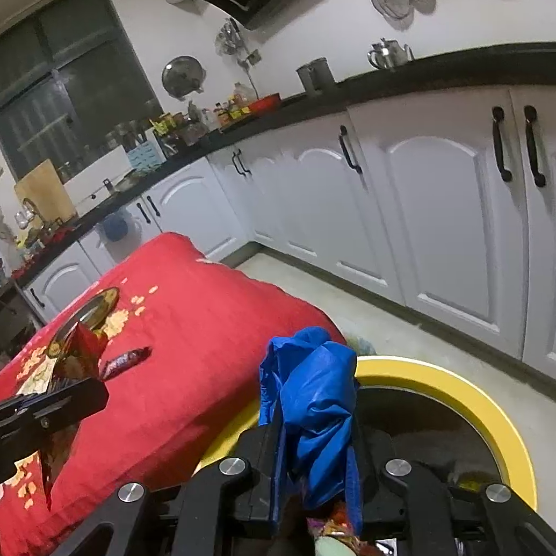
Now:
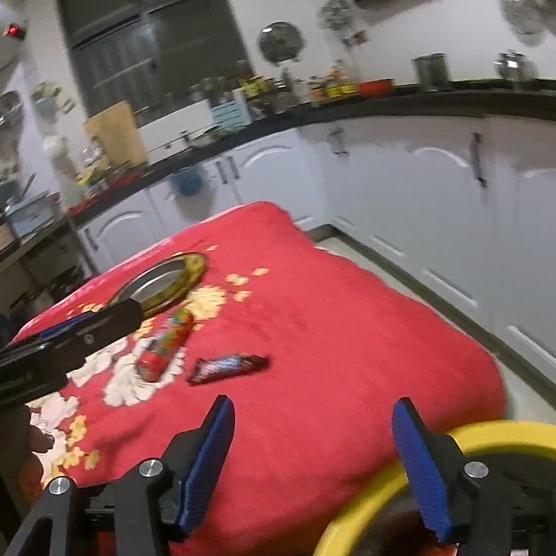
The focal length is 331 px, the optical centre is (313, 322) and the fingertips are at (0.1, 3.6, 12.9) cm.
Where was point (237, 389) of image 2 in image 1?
[129, 376]
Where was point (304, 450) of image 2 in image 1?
[163, 405]
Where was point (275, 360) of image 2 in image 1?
[154, 349]
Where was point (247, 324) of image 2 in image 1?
[140, 330]
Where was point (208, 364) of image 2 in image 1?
[111, 363]
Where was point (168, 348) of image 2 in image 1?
[90, 362]
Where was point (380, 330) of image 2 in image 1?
[225, 310]
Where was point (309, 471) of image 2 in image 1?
[166, 418]
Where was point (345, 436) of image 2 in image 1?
[190, 390]
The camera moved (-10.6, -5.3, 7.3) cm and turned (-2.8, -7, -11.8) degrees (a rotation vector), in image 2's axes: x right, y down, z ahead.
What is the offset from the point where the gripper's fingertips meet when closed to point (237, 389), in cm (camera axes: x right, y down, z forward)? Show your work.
Same point in image 1: (129, 376)
Lens distortion: too large to triangulate
Depth: about 27.9 cm
Right of the camera: about -6.7 cm
Down from the camera: about 5.9 cm
From the fingertips = (right, down, depth) - fingertips = (-6.7, 5.9, 27.9) - (0.1, 3.6, 12.9) = (-6.8, 2.3, 15.0) cm
Would closing now pinch that exact spot? no
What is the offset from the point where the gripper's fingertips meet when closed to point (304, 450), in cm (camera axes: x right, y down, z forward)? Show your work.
Same point in image 1: (163, 405)
Lens distortion: too large to triangulate
Depth: about 21.6 cm
Right of the camera: about -0.7 cm
Down from the camera: about 8.9 cm
From the fingertips = (right, down, depth) - fingertips = (-0.7, 8.9, 21.6) - (0.1, 3.6, 12.9) = (-0.8, 5.3, 8.7) cm
Would closing now pinch that exact spot? no
